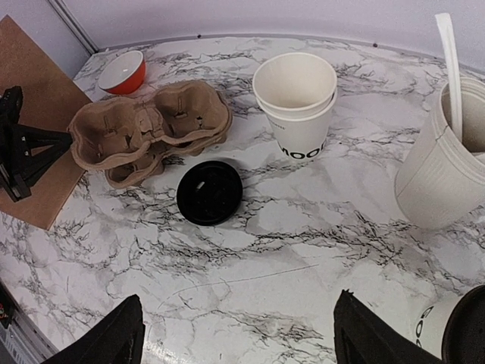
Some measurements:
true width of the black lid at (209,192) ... 89 mm
